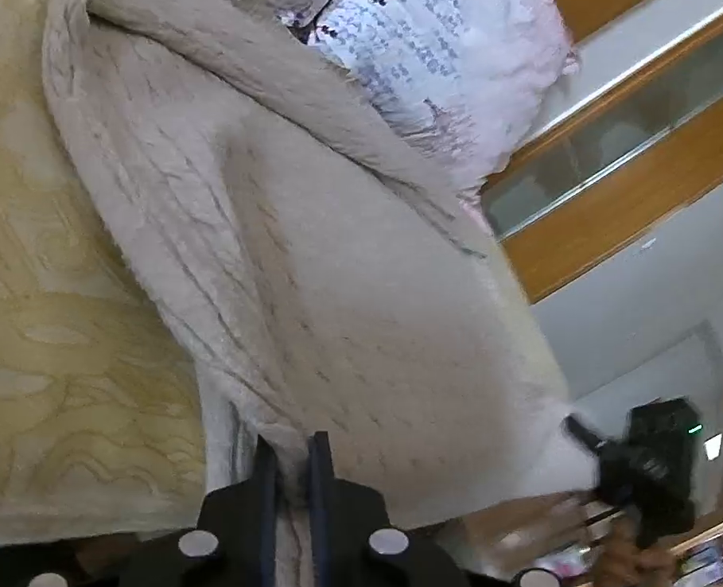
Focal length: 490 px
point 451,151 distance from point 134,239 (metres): 0.582
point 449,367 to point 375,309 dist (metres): 0.068
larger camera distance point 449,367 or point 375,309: point 449,367
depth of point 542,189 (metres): 1.970
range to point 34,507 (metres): 0.076
